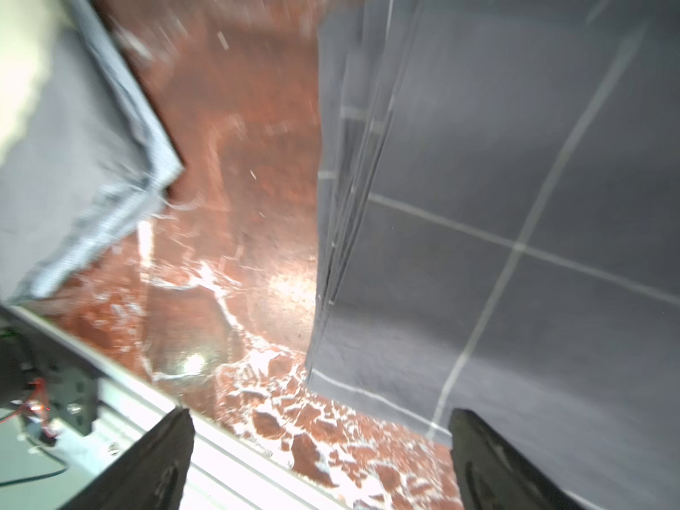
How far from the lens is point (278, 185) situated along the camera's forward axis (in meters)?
0.169

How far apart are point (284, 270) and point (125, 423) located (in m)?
0.226

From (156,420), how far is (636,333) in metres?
0.322

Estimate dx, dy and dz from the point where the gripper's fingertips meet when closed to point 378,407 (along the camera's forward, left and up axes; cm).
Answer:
(7.5, -2.8, -3.3)

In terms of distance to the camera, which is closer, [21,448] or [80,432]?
[80,432]

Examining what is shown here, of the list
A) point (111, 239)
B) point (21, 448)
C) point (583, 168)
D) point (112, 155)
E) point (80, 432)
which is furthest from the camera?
point (21, 448)

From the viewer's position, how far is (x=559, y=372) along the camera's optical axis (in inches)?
5.56

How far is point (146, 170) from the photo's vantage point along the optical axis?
174 mm

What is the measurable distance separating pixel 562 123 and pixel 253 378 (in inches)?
8.50

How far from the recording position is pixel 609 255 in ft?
0.425

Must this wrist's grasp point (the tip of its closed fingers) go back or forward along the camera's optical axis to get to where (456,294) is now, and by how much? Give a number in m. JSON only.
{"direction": "forward", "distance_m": 0.055}

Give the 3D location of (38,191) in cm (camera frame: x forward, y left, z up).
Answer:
(19.0, 21.6, 4.2)

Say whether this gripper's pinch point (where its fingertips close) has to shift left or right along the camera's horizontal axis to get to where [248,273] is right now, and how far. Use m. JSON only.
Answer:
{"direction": "left", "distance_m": 0.055}

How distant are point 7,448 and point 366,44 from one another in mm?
569

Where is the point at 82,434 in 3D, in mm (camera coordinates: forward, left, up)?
(258, 248, -161)

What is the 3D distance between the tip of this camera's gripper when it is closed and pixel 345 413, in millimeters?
96

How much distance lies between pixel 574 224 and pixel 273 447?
0.219m

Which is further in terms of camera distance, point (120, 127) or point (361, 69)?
point (120, 127)

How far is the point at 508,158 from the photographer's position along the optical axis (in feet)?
0.435

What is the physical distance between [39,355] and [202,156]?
10.25 inches

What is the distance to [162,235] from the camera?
20.0 centimetres

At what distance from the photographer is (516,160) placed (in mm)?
132

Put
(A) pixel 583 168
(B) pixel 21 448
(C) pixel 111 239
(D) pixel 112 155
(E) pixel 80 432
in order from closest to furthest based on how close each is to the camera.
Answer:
(A) pixel 583 168 → (D) pixel 112 155 → (C) pixel 111 239 → (E) pixel 80 432 → (B) pixel 21 448

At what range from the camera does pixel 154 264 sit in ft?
0.681

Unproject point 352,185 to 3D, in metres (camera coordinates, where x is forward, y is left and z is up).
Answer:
(0.155, -0.006, 0.035)

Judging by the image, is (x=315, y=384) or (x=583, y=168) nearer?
(x=583, y=168)

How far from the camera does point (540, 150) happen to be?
0.129 meters
